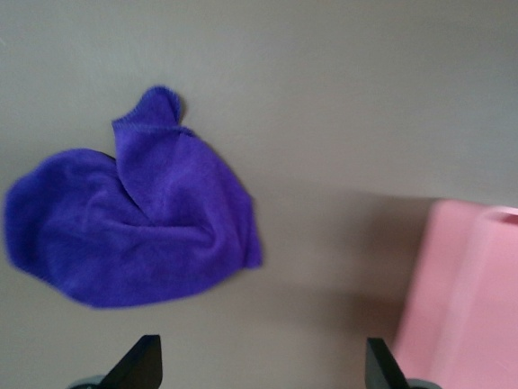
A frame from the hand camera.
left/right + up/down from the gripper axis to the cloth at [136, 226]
Left: 12.4 cm, up: 3.5 cm.

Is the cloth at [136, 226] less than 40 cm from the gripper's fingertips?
Yes.

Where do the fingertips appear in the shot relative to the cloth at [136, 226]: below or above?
Below.

